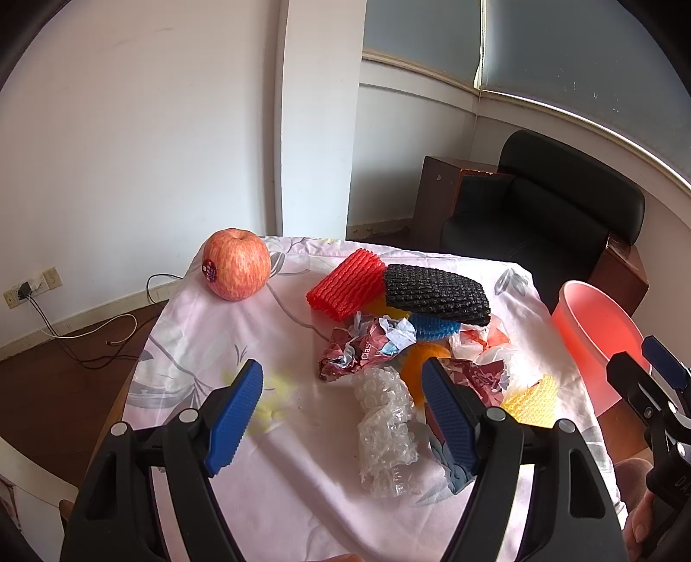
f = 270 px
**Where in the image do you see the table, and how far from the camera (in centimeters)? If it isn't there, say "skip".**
<206, 345>, 24 centimetres

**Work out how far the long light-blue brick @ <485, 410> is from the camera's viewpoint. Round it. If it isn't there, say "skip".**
skip

